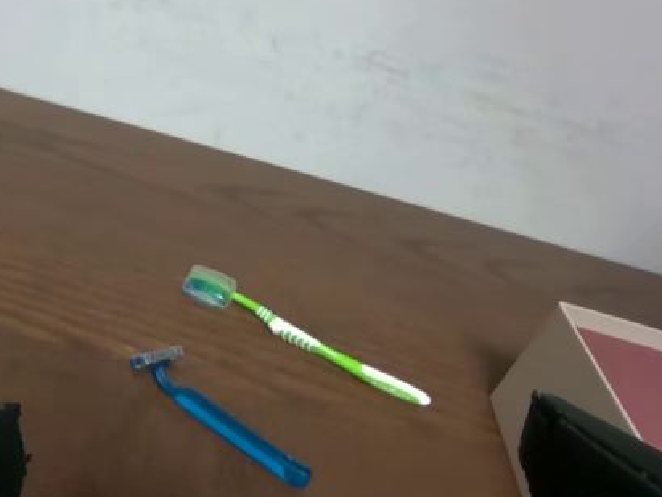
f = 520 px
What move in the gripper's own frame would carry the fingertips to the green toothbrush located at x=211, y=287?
3.6 centimeters to the left; 12.2 centimeters down; 25.1 centimeters forward

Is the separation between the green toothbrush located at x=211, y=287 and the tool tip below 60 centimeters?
yes

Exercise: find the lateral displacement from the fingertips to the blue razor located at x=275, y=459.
0.8 centimeters to the right

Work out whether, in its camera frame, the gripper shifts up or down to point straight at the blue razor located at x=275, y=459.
down

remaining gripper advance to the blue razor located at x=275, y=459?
about 12.7 centimeters

